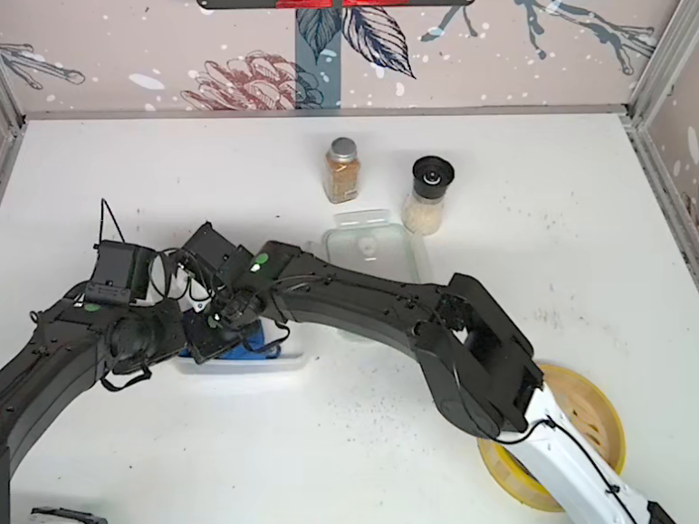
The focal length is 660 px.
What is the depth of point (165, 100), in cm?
125.7
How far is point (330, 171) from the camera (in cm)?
104.4
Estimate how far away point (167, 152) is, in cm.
120.1
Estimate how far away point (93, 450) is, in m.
0.853
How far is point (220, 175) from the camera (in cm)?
113.4
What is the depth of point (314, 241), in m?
1.043
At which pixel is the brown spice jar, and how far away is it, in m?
(343, 163), 1.040 m
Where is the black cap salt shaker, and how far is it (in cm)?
(432, 176), 98.8 cm
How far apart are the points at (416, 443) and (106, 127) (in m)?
0.756
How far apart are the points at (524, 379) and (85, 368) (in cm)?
40.3
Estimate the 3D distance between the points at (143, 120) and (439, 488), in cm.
79.8
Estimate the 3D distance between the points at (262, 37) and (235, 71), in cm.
9.4
